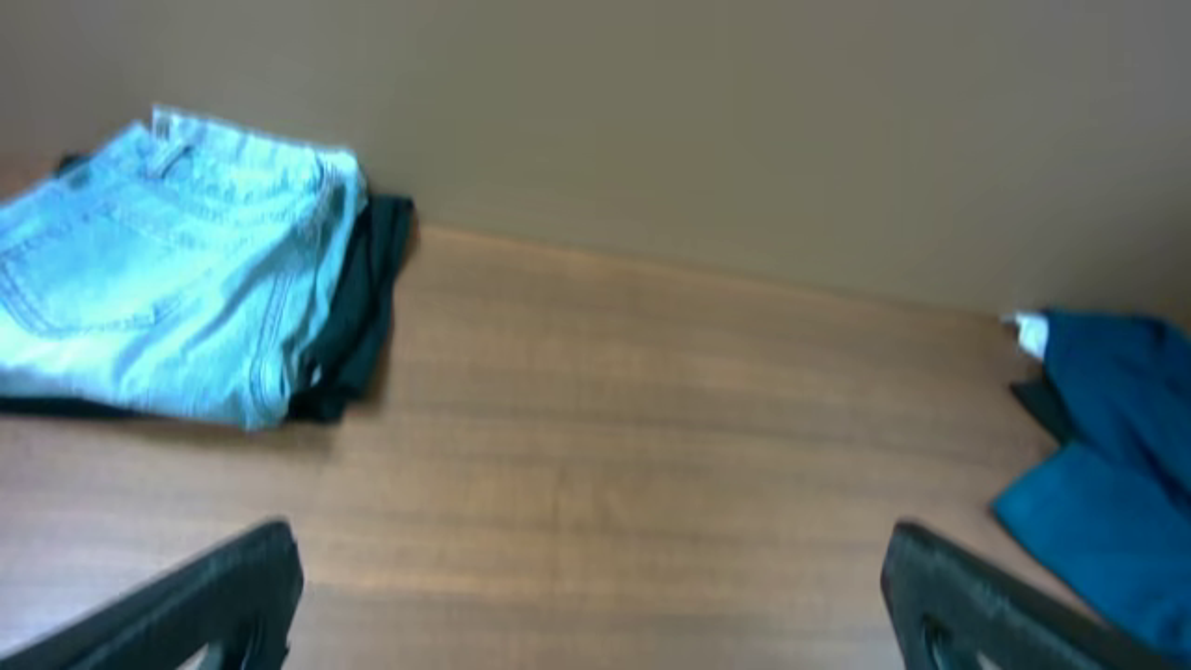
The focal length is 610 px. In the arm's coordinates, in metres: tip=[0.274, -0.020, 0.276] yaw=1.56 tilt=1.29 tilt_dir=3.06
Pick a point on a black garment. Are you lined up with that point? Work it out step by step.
Black garment: at (341, 356)
Where the gripper would land if lowered vertically: below the picture
Offset right in the picture ≈ -0.130 m
Offset up in the picture ≈ 0.264 m
Picture right, in the arm's axes = (cos(yaw), sin(yaw)) = (cos(1.56), sin(1.56)) = (0.011, 1.000)
Picture up, in the arm's axes = (-sin(yaw), cos(yaw)) = (-1.000, 0.011)
Move = offset right × picture right + offset up × picture up = -0.130 × (0.011, 1.000) + 0.264 × (-1.000, 0.011) = (-0.265, -0.127) m
Goal = tip + move = (0.274, -0.020) + (-0.265, -0.127) = (0.009, -0.147) m
Length of the move = √((-0.265)² + (-0.127)²) = 0.294 m
Lined up (within 0.02 m)? 0.294 ≥ 0.02, so no
